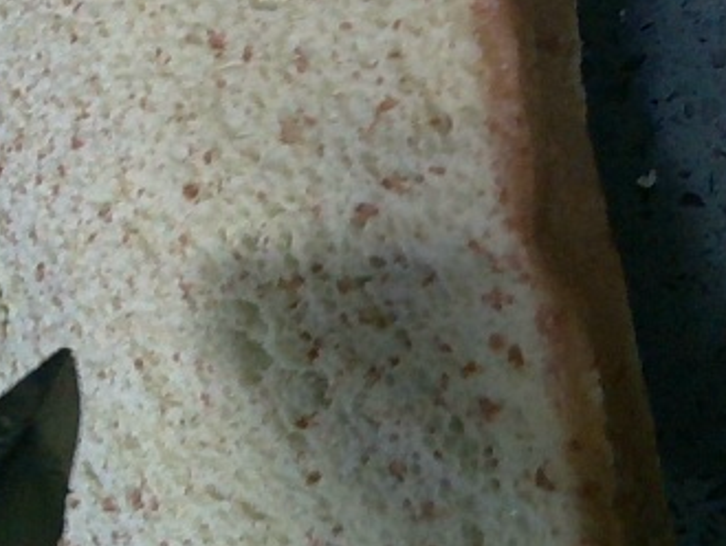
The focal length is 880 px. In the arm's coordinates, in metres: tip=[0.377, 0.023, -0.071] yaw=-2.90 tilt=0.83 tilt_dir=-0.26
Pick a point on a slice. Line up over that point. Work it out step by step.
Slice: at (247, 128)
Where the gripper would land: (393, 374)
Error right in the image ≈ -0.019 m
Error up in the image ≈ 0.027 m
Image right, in the arm's axes = (cos(yaw), sin(yaw)) = (cos(-2.90), sin(-2.90)) = (-0.971, -0.239)
Image up, in the arm's axes = (-sin(yaw), cos(yaw)) = (0.239, -0.971)
Move = error right × image right + error up × image up = -0.019 × (-0.971, -0.239) + 0.027 × (0.239, -0.971) = (0.025, -0.022) m
New position = tip + move = (0.377, 0.023) + (0.025, -0.022) = (0.402, 0.001) m
Distance to move = √(0.025² + (-0.022)²) = 0.033 m
Lined up before the move (within 0.02 m)? 0.033 ≥ 0.02, so no
